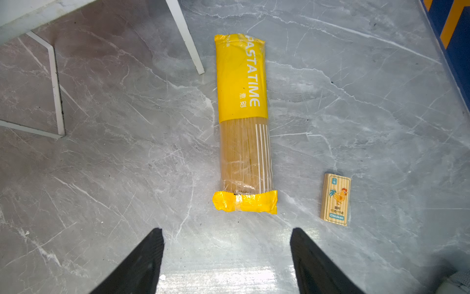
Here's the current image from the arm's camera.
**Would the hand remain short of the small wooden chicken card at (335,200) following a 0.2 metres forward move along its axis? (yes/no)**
no

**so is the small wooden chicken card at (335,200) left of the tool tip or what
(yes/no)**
no

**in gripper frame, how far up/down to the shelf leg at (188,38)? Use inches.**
up by 4.1 inches

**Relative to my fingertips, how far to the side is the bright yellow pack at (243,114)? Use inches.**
right by 0.9 inches

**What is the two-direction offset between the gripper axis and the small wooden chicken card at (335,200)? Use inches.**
right by 5.8 inches and down by 3.1 inches

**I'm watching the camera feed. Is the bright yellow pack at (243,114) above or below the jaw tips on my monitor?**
above

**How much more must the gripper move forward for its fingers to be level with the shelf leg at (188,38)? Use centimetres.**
20.1 centimetres

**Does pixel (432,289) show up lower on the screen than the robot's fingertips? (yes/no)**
yes

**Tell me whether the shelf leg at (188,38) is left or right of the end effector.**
left

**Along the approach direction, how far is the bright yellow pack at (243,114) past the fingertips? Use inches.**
6.8 inches

